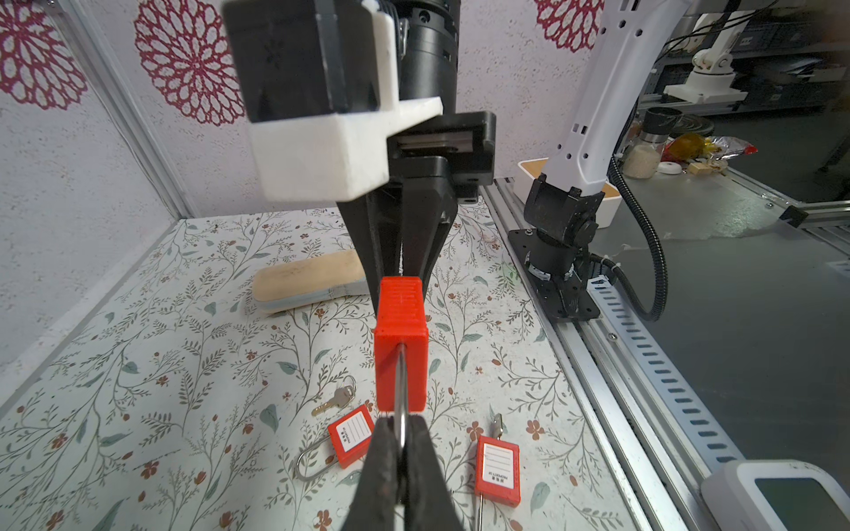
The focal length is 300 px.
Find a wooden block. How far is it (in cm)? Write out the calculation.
Position in the image: (308, 280)
Edge pixels: (303, 259), (312, 303)
Size in pixels = sqrt((312 - 303)^2 + (303 - 259)^2) = 45 px
True size: about 6.8 cm
Distance = focal length * true size / size in pixels = 300 * 6.8 / 45 = 45.3 cm
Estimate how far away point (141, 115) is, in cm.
61.5
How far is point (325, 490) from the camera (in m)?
0.293
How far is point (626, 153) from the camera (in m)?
0.676
